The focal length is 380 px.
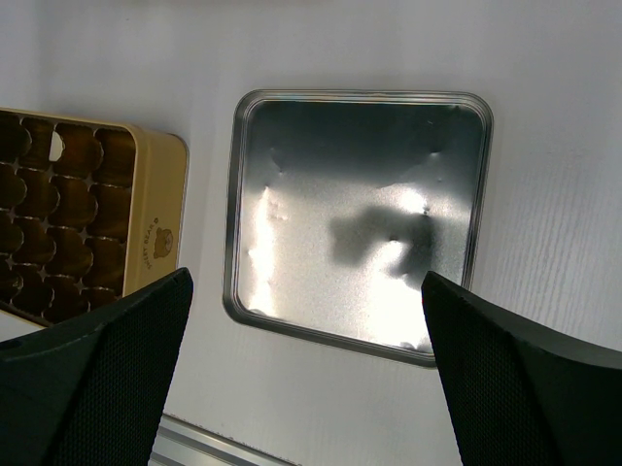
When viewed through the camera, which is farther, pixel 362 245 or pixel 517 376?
pixel 362 245

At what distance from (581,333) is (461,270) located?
3.19 inches

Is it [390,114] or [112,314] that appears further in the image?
[390,114]

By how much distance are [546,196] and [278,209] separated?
186 millimetres

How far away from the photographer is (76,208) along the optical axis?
0.312m

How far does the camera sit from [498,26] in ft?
0.786

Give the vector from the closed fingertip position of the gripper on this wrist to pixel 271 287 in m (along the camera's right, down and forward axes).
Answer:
(-0.030, 0.027, 0.160)

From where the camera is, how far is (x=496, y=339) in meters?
0.090

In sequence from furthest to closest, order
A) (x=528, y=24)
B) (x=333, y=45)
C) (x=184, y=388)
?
1. (x=184, y=388)
2. (x=333, y=45)
3. (x=528, y=24)

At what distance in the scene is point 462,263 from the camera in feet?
0.847

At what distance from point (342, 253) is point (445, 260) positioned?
7.4cm

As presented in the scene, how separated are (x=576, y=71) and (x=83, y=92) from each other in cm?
40.4

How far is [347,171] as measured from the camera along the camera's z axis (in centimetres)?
28.0

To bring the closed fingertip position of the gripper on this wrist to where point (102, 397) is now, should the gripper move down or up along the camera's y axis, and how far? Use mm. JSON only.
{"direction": "down", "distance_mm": 20}

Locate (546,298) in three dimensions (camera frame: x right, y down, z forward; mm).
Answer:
(151, 43, 243)

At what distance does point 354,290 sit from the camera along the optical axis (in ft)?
0.939

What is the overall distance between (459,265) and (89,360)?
0.231m

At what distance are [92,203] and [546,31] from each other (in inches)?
13.50

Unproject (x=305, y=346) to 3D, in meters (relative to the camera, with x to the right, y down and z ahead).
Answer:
(-0.005, 0.091, 0.303)

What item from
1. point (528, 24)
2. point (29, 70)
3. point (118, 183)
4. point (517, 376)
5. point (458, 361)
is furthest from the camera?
point (29, 70)

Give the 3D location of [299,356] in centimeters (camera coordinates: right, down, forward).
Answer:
(-1.0, 10.0, 30.6)

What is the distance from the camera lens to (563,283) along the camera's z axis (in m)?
0.239

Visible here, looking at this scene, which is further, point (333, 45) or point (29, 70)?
point (29, 70)

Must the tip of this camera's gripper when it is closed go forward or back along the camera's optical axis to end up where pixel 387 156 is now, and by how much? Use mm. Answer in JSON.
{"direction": "forward", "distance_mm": 120}

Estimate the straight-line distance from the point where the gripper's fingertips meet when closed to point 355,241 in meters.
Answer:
0.138

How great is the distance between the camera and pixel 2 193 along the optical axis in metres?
0.337

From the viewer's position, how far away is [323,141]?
0.932ft
